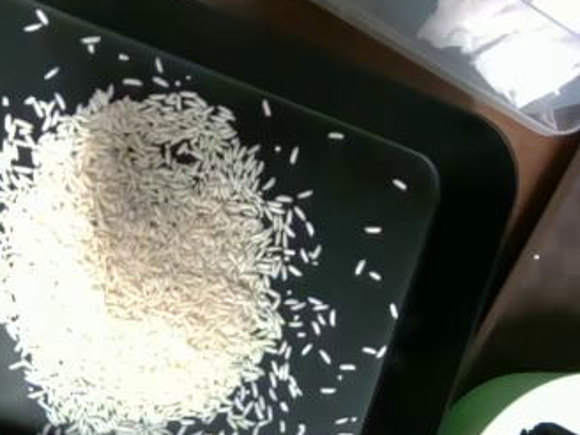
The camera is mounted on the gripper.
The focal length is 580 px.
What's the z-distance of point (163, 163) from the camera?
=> 22.8 cm.
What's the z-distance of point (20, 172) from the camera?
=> 21.4 cm.
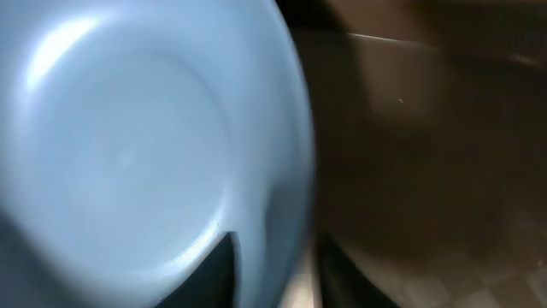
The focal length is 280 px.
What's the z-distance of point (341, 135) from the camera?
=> 11.9 cm.
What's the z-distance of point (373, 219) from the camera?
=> 11.4 cm.
